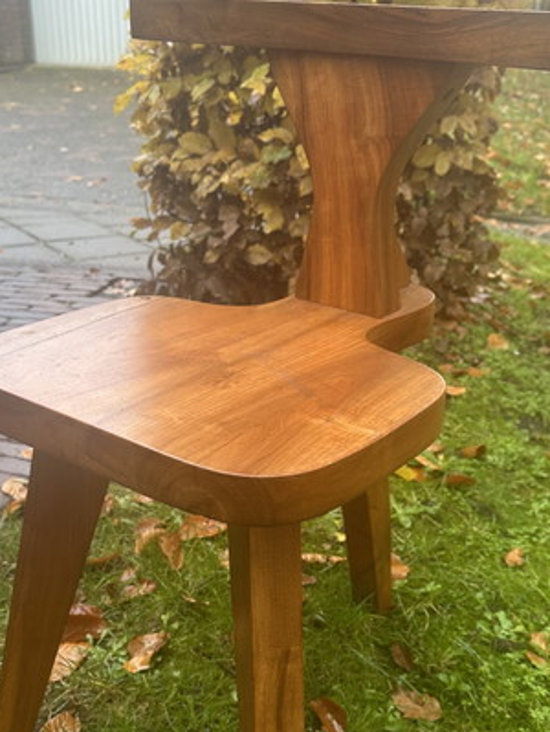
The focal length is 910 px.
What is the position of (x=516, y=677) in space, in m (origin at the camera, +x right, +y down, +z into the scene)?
(0.46, 0.60, 1.71)

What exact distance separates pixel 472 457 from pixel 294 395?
1.57 meters

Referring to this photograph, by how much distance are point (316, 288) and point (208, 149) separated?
159cm

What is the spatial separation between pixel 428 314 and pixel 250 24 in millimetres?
541

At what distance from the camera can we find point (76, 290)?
11.9 ft

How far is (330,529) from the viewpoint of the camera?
86.5 inches

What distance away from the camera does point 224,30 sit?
1474 mm

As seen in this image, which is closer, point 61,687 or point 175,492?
point 175,492

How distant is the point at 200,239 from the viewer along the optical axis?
310 centimetres

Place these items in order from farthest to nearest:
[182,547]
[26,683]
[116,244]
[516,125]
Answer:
1. [516,125]
2. [116,244]
3. [182,547]
4. [26,683]

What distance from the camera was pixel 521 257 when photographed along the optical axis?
15.1ft

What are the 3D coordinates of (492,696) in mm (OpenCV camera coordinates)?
(405, 615, 1657)

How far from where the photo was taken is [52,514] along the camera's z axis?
1263 mm

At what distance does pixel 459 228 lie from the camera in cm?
319

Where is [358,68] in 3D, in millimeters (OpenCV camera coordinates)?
(124, -439, 1378)

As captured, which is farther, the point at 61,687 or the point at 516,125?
the point at 516,125

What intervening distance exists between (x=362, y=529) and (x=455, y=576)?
1.30 feet

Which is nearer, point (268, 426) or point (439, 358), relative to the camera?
point (268, 426)

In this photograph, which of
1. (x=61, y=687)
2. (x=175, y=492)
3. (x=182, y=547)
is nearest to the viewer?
(x=175, y=492)

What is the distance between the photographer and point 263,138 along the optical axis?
2.88 metres

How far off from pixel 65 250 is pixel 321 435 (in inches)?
137

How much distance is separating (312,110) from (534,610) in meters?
1.15

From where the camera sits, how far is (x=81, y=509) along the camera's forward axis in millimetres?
1285
